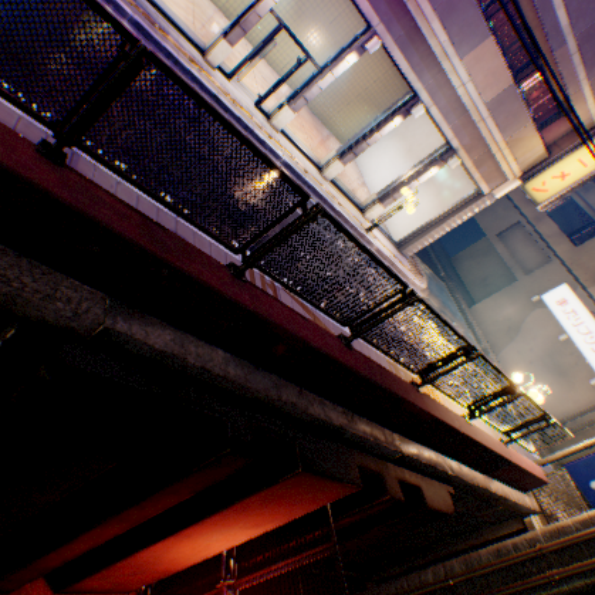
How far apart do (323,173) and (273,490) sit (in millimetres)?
12351

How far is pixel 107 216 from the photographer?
4.07 meters

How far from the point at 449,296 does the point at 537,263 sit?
5688mm

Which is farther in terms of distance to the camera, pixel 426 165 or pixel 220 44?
pixel 426 165

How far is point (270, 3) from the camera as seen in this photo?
12.0 meters

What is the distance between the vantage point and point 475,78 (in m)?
14.5

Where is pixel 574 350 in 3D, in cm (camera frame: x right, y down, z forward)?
(1417, 262, 2368)

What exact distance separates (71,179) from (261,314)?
2.46 m

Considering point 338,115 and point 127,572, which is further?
point 338,115

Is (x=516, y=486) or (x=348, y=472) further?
(x=516, y=486)

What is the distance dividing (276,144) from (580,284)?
19.7 meters

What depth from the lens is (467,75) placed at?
47.3 feet

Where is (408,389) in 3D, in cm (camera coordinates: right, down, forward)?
(191, 158, 803)

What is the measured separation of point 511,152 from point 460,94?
3.65m

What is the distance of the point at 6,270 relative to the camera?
3.88 meters

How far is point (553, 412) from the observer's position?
76.1 feet

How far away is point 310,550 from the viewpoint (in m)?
8.03

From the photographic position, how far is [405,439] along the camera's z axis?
8.80 m

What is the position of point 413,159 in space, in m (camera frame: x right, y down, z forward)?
(5.74, -6.86, 22.16)

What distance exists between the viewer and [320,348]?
6129 mm

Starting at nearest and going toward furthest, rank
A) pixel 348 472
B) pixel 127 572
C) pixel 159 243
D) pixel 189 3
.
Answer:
pixel 159 243, pixel 348 472, pixel 127 572, pixel 189 3

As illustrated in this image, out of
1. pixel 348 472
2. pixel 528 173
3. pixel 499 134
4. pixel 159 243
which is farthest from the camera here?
pixel 528 173

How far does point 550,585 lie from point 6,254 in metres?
13.4
